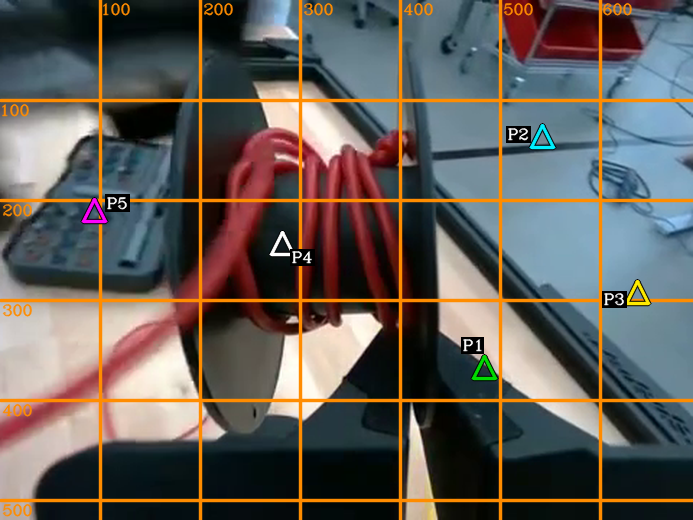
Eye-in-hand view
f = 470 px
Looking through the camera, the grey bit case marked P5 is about 0.3m away.
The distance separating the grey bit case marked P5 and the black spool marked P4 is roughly 0.3m.
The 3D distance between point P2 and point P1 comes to 2.8m.
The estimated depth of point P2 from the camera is 2.6m.
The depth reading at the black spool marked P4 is 0.1m.
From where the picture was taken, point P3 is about 1.8m away.
